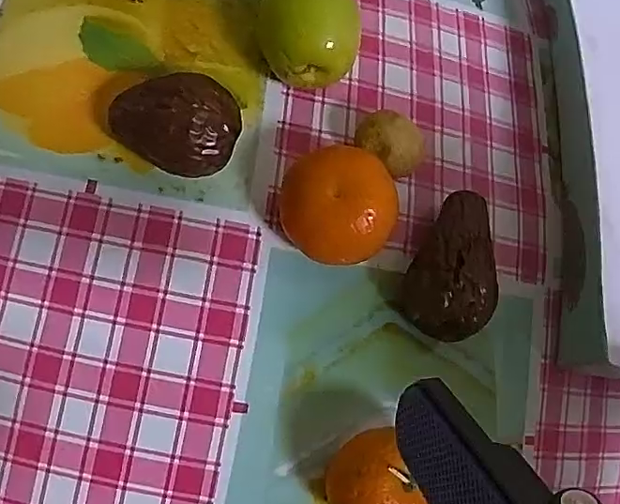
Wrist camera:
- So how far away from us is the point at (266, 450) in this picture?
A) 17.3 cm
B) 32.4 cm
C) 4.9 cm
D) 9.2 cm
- A) 17.3 cm
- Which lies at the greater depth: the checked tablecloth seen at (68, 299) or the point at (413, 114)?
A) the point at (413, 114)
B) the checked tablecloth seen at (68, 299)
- A) the point at (413, 114)
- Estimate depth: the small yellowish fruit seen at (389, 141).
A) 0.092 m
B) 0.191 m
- B) 0.191 m
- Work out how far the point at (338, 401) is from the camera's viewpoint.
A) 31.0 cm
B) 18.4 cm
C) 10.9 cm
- B) 18.4 cm
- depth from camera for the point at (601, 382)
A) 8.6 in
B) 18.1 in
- A) 8.6 in
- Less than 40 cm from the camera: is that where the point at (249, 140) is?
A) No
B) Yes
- B) Yes
